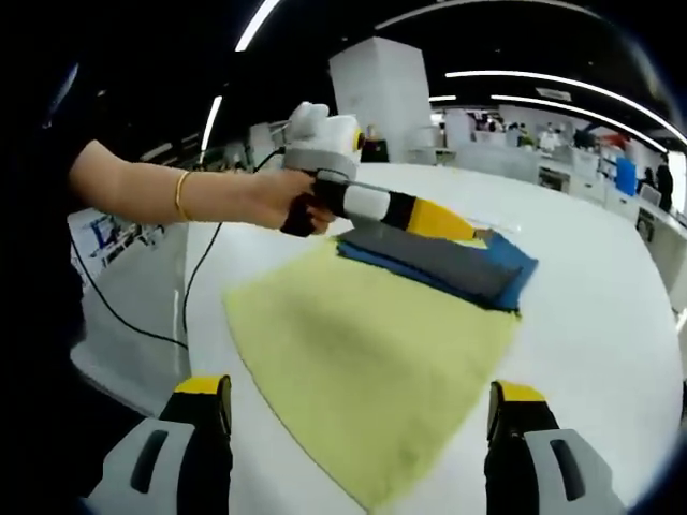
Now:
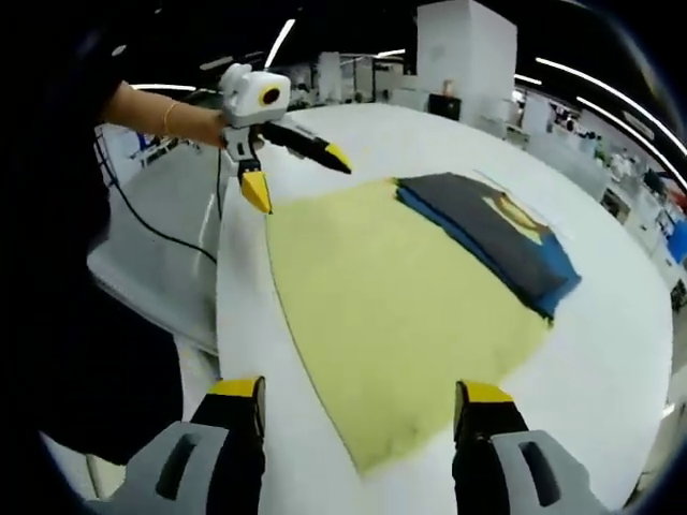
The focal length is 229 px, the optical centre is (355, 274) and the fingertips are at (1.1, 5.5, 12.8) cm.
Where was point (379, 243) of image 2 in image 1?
[329, 300]
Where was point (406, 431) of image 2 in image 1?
[400, 463]
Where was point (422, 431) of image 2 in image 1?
[421, 456]
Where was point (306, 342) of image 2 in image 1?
[284, 407]
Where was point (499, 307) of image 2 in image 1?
[460, 319]
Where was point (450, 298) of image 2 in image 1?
[408, 330]
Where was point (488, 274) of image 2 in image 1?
[442, 294]
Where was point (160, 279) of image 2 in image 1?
[139, 372]
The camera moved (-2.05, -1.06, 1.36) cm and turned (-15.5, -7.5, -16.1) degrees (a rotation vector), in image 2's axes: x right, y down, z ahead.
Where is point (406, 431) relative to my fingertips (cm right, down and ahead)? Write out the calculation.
Match in image 1: (400, 463)
Lens distortion: too large to triangulate
Depth ≈ 13.7 cm
Right of the camera ≈ 3.8 cm
Down from the camera ≈ 11.7 cm
Offset = (right, down, depth) - fingertips = (3.8, 11.7, 13.7) - (1.1, 5.5, 12.8) = (2.7, 6.2, 0.9) cm
Would the fingertips close on that exact spot? no
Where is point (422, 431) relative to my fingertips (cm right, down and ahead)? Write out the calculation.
Match in image 1: (421, 456)
Lens distortion: too large to triangulate
Depth ≈ 13.6 cm
Right of the camera ≈ 5.0 cm
Down from the camera ≈ 11.8 cm
Offset = (right, down, depth) - fingertips = (5.0, 11.8, 13.6) - (1.1, 5.5, 12.8) = (3.9, 6.3, 0.8) cm
Would the fingertips close on that exact spot? no
